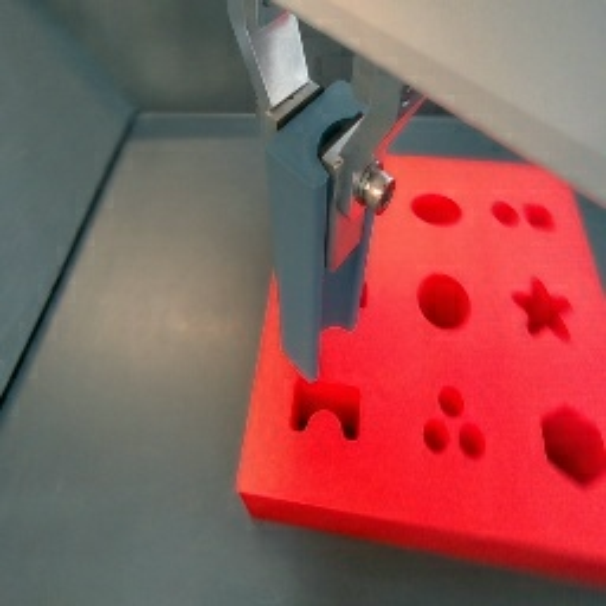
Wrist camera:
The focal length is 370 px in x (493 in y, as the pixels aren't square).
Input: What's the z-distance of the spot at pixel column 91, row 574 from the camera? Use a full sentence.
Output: The spot at pixel column 91, row 574 sits about 23.7 centimetres away.
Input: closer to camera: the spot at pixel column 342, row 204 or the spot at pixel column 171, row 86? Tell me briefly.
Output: Going with the spot at pixel column 342, row 204.
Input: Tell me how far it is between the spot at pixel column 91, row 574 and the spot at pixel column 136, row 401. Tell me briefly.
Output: ~9.1 centimetres
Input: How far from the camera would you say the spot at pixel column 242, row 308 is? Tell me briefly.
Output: 32.2 centimetres or so.
